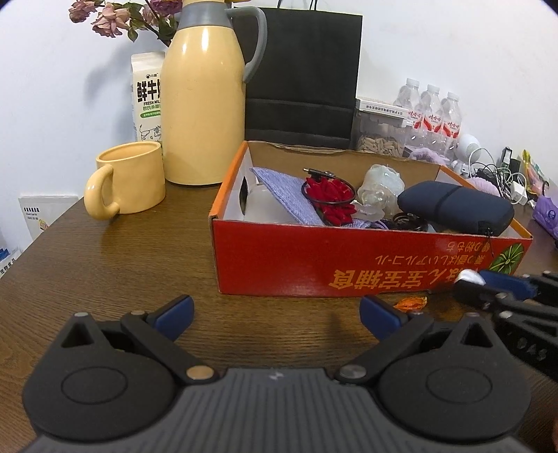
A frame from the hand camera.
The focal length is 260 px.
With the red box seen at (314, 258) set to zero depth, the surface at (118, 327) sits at -99mm.
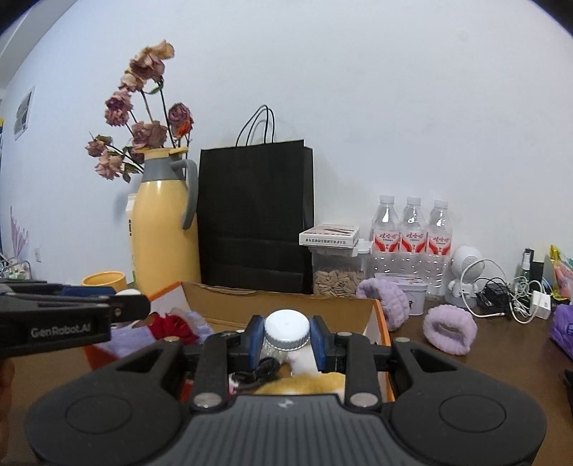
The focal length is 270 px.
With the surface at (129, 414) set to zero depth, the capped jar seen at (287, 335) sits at 77mm.
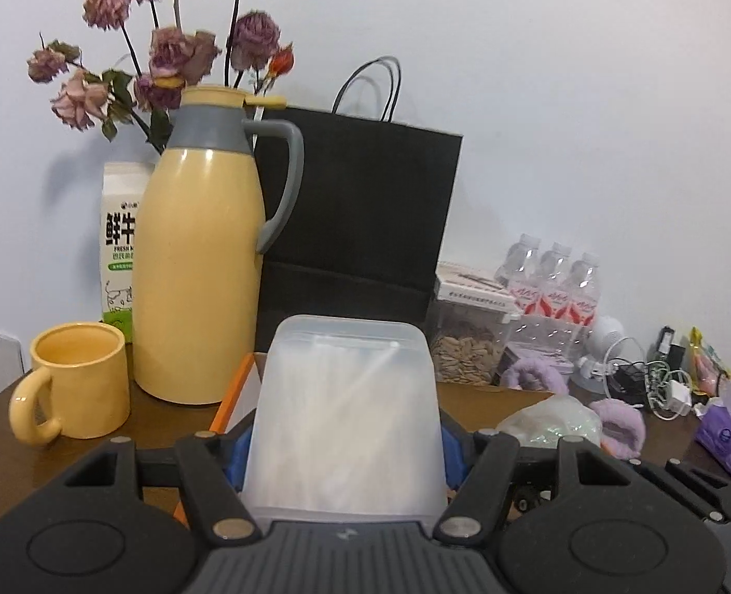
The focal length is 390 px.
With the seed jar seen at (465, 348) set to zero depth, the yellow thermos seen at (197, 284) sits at -170mm.
